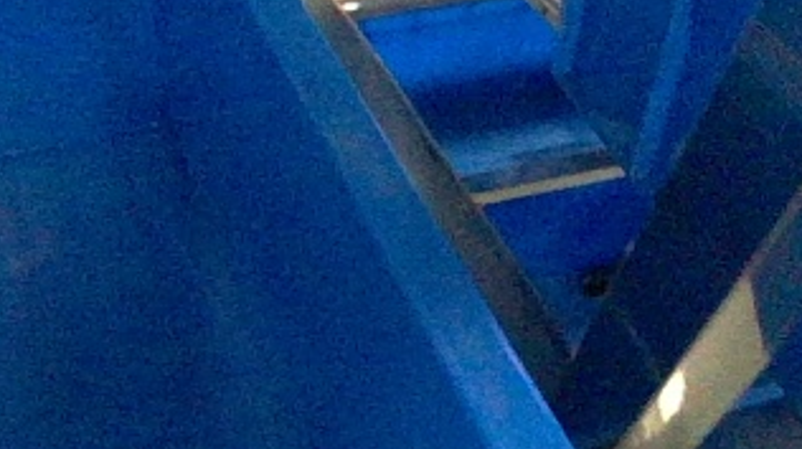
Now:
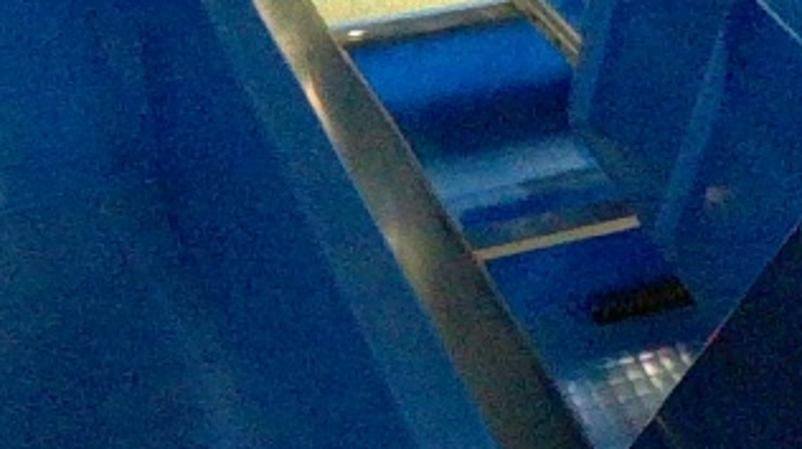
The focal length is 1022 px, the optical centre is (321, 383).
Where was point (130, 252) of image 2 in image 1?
[136, 187]
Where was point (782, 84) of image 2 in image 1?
[742, 13]
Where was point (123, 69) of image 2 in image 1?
[130, 13]
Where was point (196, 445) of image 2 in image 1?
[197, 356]
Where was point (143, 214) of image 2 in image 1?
[148, 154]
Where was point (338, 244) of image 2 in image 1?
[327, 120]
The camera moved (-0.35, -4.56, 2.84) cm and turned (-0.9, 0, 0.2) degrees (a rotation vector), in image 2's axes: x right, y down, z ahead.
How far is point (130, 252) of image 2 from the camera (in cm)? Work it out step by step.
In image 1: (136, 187)
Lens distortion: small
With the camera's turn undone = (136, 187) rotated by (0.9, 0, -0.2) degrees = (135, 171)
Parallax in y = 171 - 252 = -81 px
Pixels from centre = 171 - 383 = -212 px
Depth = (focal length * move down - pixels from centre * move ahead) / parallax = (1022 * (-4.56) - (-212) * 2.84) / (-81) = (-4660.32 - (-602.08)) / (-81) = -4058.24 / (-81) = 50.1 cm
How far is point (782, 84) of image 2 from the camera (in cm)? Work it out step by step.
In image 1: (742, 13)
Lens distortion: small
With the camera's turn undone = (742, 13) rotated by (0.9, 0, -0.2) degrees = (743, -7)
Parallax in y = -7 - 84 = -91 px
Pixels from centre = -7 - 383 = -390 px
Depth = (focal length * move down - pixels from centre * move ahead) / parallax = (1022 * (-4.56) - (-390) * 2.84) / (-91) = (-4660.32 - (-1107.6)) / (-91) = -3552.72 / (-91) = 39.0 cm
